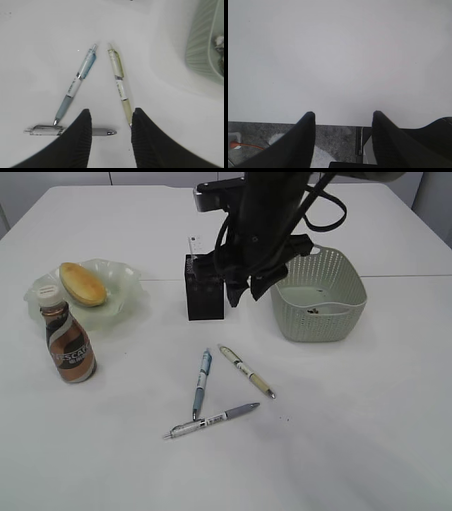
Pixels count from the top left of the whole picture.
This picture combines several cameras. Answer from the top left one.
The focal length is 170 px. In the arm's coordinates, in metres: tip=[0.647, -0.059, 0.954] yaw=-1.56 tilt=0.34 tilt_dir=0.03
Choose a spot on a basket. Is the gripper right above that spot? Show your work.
Basket: at (201, 52)
Going straight down, the gripper lands at: (110, 84)
Error right in the image ≈ 0.110 m
Error up in the image ≈ 0.047 m
Image right, in the arm's axes = (cos(yaw), sin(yaw)) = (cos(-1.56), sin(-1.56)) = (0.011, -1.000)
Image up, in the arm's axes = (-sin(yaw), cos(yaw)) = (1.000, 0.011)
Move = error right × image right + error up × image up = 0.110 × (0.011, -1.000) + 0.047 × (1.000, 0.011) = (0.048, -0.109) m
New position = tip + move = (0.647, -0.059) + (0.048, -0.109) = (0.695, -0.168) m
Distance to move = √(0.048² + (-0.109)²) = 0.119 m
Lined up (within 0.02 m)? 0.119 ≥ 0.02, so no
